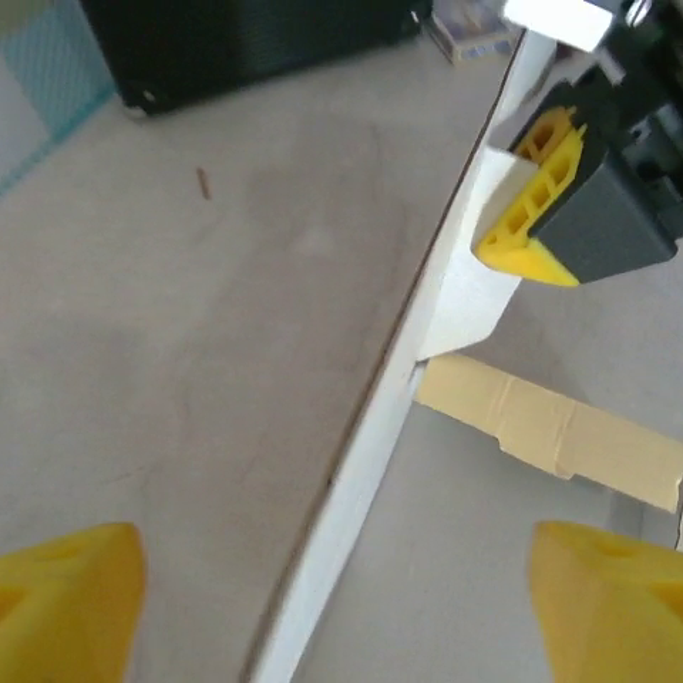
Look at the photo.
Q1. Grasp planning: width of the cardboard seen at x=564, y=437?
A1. 39 millimetres

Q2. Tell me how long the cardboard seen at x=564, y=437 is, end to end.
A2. 137 millimetres

